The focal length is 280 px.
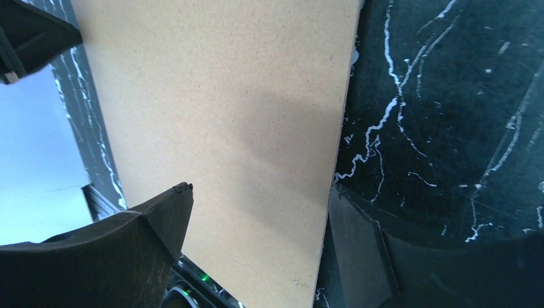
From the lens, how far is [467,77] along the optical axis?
0.107 meters

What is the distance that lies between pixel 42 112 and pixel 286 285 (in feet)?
1.428

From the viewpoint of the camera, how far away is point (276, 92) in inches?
6.52

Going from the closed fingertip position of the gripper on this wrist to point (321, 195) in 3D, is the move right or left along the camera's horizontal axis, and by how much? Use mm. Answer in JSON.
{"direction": "right", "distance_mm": 38}

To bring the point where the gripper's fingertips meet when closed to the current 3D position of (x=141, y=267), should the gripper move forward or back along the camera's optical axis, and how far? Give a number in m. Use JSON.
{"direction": "back", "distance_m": 0.059}

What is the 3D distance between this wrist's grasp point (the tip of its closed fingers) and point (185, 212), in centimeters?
3.9

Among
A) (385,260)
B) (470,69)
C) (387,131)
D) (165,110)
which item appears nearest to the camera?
(385,260)

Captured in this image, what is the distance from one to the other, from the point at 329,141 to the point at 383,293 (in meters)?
0.092

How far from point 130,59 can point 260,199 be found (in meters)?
0.175

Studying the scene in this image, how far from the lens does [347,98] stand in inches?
5.53

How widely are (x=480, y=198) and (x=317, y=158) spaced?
3.13 inches

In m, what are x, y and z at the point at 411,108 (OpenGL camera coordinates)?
(0.062, 0.022, -0.124)

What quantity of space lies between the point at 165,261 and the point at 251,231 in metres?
0.128

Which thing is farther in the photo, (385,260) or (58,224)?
(58,224)

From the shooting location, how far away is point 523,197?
0.111m

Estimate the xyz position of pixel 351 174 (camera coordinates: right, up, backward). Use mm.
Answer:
(44, -10, -156)

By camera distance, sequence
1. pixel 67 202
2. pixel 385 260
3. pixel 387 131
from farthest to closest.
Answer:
pixel 67 202 > pixel 387 131 > pixel 385 260

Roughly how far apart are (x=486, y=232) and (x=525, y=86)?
0.065 m

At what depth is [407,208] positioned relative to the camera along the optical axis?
14.3cm

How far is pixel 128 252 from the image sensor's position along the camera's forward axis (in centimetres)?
8.2

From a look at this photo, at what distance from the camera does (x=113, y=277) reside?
0.243ft

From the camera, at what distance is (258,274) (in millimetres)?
252

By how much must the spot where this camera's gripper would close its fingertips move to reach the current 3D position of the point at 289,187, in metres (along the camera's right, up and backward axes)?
(0.019, -0.003, -0.038)

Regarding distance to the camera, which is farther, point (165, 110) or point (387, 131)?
point (165, 110)

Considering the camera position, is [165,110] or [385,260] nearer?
[385,260]

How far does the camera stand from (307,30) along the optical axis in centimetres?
14.0

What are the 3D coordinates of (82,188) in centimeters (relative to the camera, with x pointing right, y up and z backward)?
(-34.8, -5.9, -50.4)
